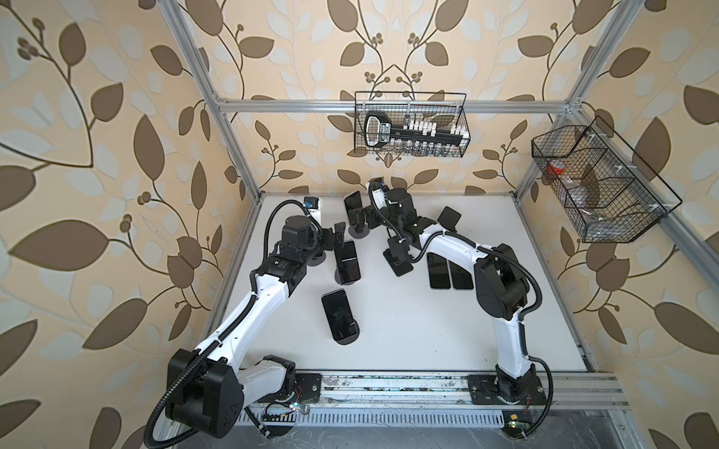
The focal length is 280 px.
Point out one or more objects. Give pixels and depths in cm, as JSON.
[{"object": "black tool with vials", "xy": [416, 136], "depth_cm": 85.6}]
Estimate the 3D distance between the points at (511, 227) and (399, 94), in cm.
67.7
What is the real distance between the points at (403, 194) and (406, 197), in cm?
2.0
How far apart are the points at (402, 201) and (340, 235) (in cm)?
18.6
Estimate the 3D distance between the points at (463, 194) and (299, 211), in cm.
83.6
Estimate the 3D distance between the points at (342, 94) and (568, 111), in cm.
76.4
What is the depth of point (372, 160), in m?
1.14
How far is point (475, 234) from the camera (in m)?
1.09
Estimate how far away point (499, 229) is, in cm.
110.8
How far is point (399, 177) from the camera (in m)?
1.22
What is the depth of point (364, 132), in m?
0.87
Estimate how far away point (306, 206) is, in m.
0.67
